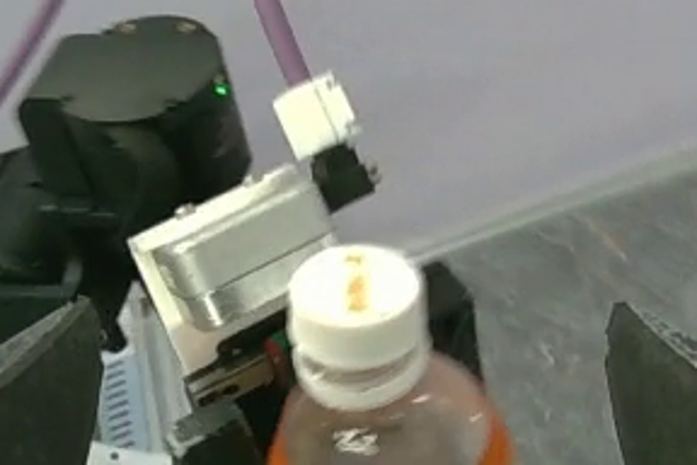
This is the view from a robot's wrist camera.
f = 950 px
**please estimate depth for the white cap at (356, 296)
Use cm. Digits only.**
20.6

**Tell me the width of the white cap at (356, 296) in the real world. Use cm. Digits only.**
3.0

